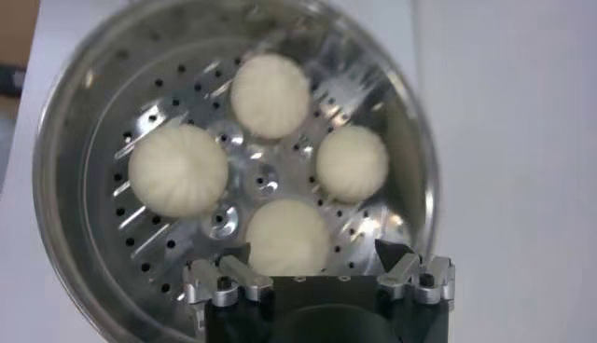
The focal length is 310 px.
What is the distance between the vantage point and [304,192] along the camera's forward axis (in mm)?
307

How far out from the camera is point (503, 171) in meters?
0.440

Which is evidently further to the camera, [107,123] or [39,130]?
[107,123]

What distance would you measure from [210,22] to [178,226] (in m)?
0.180

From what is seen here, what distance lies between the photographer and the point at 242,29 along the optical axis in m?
0.292

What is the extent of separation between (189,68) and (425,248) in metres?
0.270

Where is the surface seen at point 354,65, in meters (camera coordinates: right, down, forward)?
(0.053, -0.110, 0.302)

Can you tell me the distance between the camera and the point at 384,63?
0.938ft

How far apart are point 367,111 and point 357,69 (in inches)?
1.82

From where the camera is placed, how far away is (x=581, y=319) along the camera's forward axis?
361 mm

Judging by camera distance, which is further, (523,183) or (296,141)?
(523,183)

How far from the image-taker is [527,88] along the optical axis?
0.427 metres

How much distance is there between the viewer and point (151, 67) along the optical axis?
0.884ft

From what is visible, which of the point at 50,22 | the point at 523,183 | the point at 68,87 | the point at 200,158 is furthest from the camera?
the point at 523,183

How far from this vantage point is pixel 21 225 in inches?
13.25

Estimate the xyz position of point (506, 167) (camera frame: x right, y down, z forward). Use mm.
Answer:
(295, -14, 436)

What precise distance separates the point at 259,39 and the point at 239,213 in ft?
0.571

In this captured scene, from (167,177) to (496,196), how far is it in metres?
0.438

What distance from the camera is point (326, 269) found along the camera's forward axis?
0.995 feet

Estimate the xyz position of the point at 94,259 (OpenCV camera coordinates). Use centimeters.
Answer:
(-15.3, 6.1, 22.5)

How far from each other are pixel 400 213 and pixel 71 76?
0.938 feet

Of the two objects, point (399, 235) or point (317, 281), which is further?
point (399, 235)

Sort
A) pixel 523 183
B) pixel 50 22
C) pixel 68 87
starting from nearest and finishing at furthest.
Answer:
pixel 68 87 < pixel 50 22 < pixel 523 183
